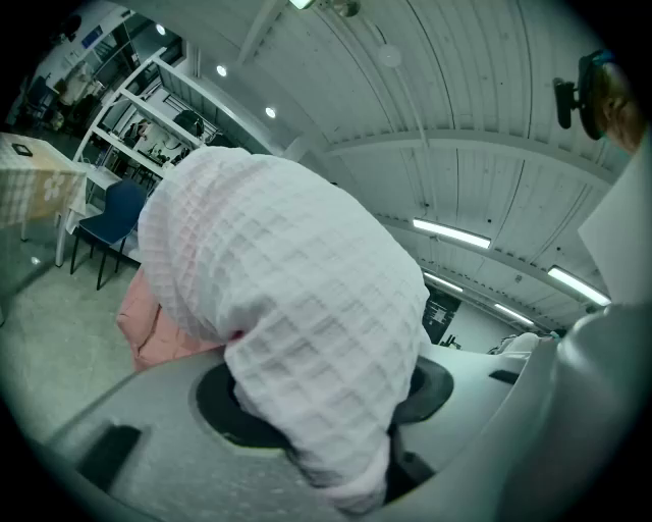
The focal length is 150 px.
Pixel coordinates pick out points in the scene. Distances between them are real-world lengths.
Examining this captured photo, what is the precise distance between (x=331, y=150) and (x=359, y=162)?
50.9 cm

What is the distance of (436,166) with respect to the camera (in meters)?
1.51

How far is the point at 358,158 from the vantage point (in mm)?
2244

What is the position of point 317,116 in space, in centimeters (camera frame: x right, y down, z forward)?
(-13.0, -210.6, 178.7)

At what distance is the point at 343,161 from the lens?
8.239 ft

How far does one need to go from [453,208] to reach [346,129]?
197.2 centimetres

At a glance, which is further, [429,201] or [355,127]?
[429,201]

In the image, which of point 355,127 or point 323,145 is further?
point 323,145

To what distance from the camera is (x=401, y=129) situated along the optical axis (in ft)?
4.43

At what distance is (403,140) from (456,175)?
0.82 meters

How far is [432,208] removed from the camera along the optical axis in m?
2.21

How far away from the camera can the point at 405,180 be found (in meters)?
2.08

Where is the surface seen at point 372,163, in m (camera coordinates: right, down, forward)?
(0.738, -1.528, 2.173)

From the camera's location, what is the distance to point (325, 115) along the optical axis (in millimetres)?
1708

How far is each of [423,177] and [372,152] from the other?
2.706 ft

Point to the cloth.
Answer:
(294,326)

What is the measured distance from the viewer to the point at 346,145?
1.94 metres
